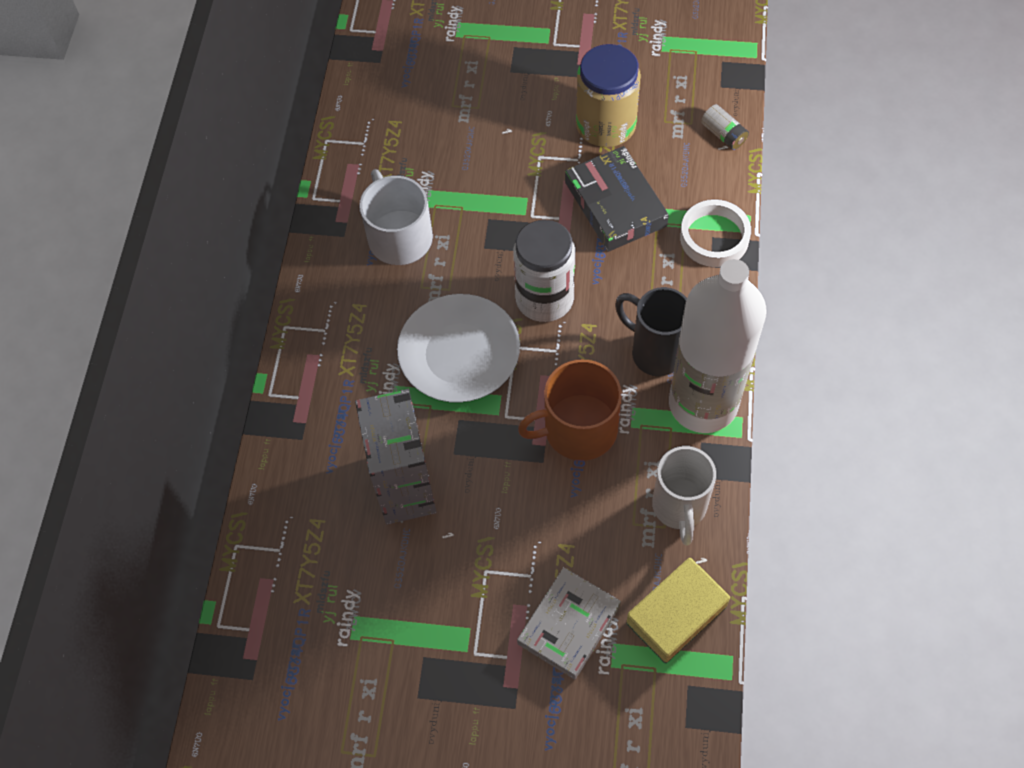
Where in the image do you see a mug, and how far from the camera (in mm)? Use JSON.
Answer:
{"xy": [579, 405], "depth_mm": 1624}

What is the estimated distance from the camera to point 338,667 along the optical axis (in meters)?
1.487

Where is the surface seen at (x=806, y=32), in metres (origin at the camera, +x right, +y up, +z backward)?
(0.641, 0.765, -2.803)

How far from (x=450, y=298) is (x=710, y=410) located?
374 millimetres

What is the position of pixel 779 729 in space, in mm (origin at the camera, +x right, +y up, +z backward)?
(444, -573, -2134)

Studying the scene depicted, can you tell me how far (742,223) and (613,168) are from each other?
190mm

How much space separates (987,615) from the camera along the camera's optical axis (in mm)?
2211

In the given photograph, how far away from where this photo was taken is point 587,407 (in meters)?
1.623

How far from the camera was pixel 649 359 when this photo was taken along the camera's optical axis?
1.610 metres

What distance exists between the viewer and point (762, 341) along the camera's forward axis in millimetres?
2463

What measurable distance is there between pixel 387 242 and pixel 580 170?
0.938 feet

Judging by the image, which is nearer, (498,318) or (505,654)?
(505,654)

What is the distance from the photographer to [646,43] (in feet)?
6.205

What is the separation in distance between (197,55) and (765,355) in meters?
1.336

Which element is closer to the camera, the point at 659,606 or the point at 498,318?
the point at 659,606

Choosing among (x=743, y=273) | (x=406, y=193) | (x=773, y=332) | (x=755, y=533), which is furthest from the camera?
(x=773, y=332)

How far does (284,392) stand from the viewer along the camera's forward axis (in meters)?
1.649

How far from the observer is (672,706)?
1.456 meters
